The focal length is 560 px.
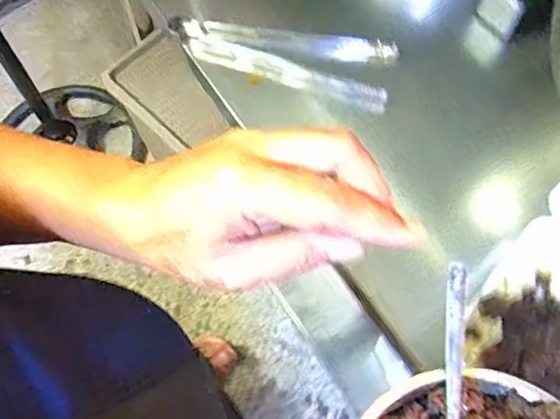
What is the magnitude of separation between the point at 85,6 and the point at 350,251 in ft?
5.069

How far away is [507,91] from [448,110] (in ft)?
0.267

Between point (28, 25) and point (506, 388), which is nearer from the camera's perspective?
point (506, 388)

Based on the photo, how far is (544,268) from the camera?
485 millimetres

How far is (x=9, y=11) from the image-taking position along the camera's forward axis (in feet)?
5.416

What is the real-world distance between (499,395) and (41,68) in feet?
4.949

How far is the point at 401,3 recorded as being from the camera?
78.6 centimetres

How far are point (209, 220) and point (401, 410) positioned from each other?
7.32 inches

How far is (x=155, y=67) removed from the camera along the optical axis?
0.992m

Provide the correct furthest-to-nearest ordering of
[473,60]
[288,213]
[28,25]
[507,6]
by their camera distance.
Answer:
[28,25] → [473,60] → [507,6] → [288,213]

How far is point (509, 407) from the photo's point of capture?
33.4 cm

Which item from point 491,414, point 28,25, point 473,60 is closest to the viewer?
point 491,414

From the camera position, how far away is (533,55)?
62.1 cm

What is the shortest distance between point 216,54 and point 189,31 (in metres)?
0.040

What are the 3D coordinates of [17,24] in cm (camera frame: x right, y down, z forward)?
(-72.8, -51.3, 152.1)

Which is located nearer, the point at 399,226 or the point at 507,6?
the point at 399,226

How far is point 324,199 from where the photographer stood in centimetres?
23.7

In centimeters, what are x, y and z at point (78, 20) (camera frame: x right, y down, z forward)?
(-57.3, -53.8, 156.4)

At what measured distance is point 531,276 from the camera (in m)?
0.488

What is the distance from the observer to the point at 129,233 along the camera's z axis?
0.262 m

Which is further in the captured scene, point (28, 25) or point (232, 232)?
point (28, 25)

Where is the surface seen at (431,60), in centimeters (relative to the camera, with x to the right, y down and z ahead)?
(19.2, -18.9, 71.2)

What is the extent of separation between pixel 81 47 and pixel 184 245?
149.5cm
